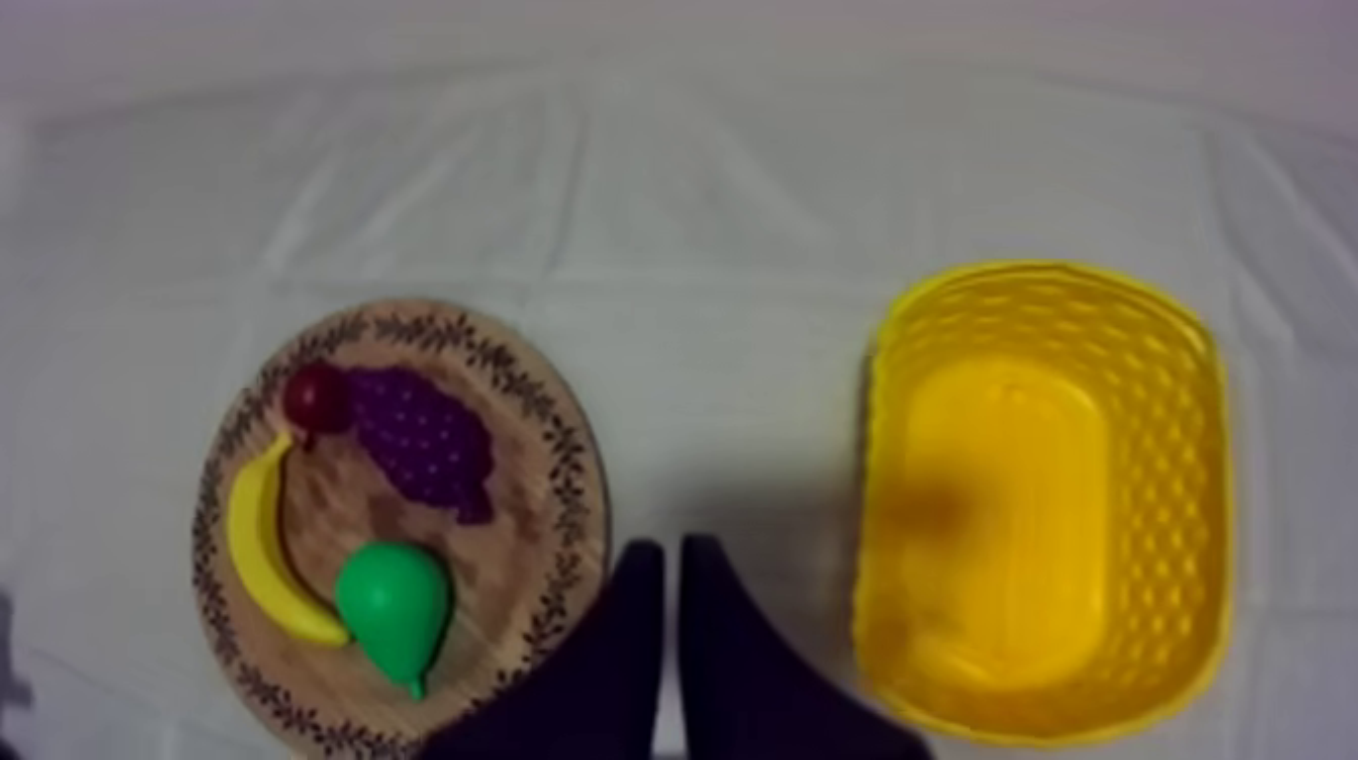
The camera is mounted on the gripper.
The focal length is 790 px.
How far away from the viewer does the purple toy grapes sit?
0.412 m.

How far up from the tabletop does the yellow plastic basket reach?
0.093 m.

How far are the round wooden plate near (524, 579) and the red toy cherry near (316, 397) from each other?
0.173 m.

